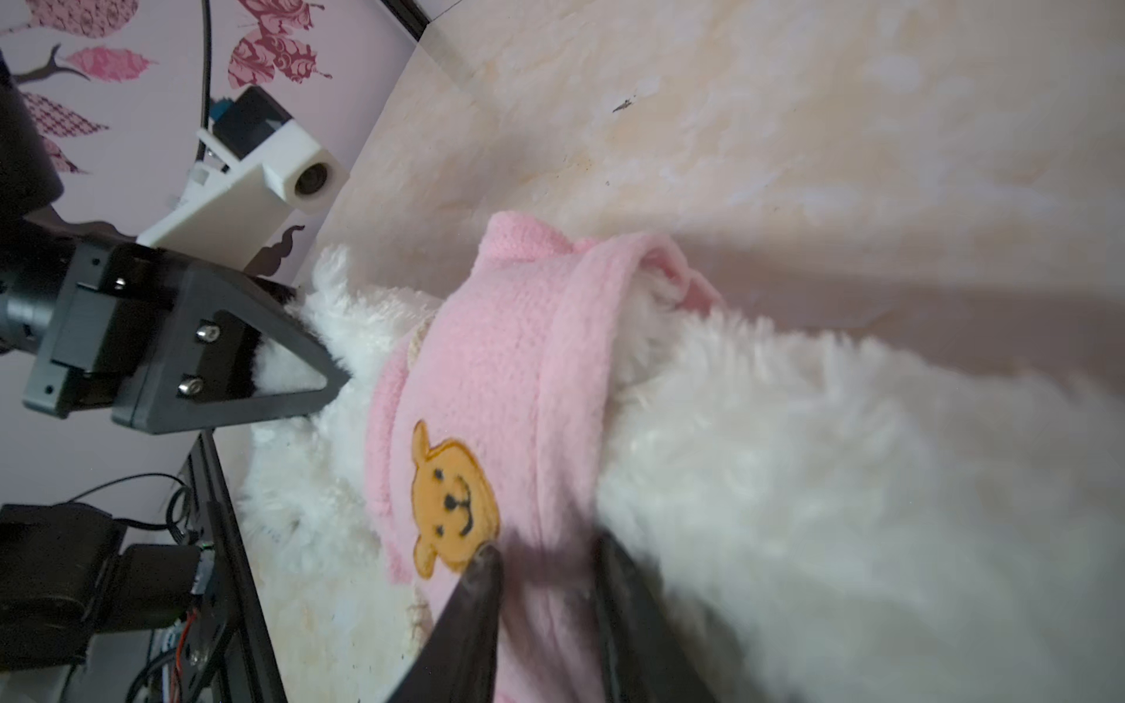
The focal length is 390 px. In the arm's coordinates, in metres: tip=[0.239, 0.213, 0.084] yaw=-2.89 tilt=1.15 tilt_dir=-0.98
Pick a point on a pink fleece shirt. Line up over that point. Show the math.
Pink fleece shirt: at (486, 416)
Spot straight below the gripper: (541, 558)
Gap right in the picture ≈ -0.004 m
Gap up in the picture ≈ 0.029 m
Picture right, in the arm's axes = (cos(yaw), sin(yaw)) = (cos(-2.89), sin(-2.89)) = (-0.969, -0.249)
Picture up, in the arm's axes = (-sin(yaw), cos(yaw)) = (0.249, -0.969)
Move = gap right · picture right + gap up · picture up = -0.004 · (-0.969, -0.249) + 0.029 · (0.249, -0.969) = (0.011, -0.027) m
New position = tip + move = (0.239, 0.213) + (0.011, -0.027) = (0.250, 0.186) m
Length of the move = √(0.011² + (-0.027)²) = 0.029 m
Already lined up (within 0.02 m)? 0.029 ≥ 0.02, so no
